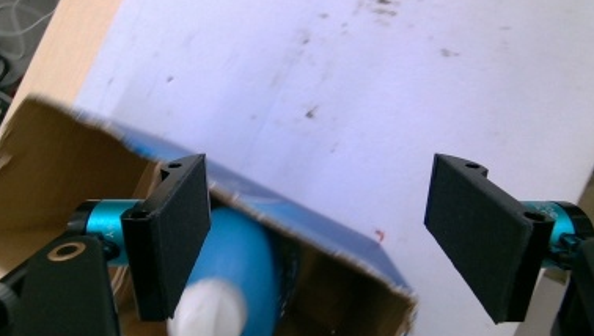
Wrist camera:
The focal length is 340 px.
The distance from the camera to point (139, 65) comes out to 37 centimeters.
Point (250, 154) sits deeper in the scene than point (87, 182), by 7 centimeters.
Between point (8, 236) and point (333, 132), the object deeper in the scene is point (333, 132).
In the real scene, point (250, 154) and point (377, 241) are separated by 15 centimeters, point to point.
In camera coordinates, point (377, 241) has a depth of 33 centimeters.
Point (514, 36) lies at roughly 33 centimeters from the camera.
